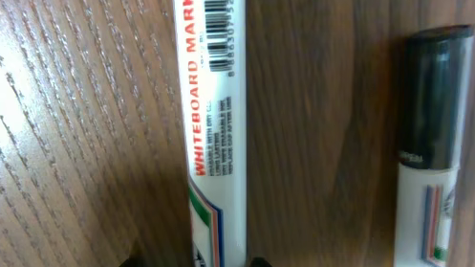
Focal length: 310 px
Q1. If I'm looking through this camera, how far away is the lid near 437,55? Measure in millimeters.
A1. 80 mm.

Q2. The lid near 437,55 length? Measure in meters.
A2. 0.04 m.

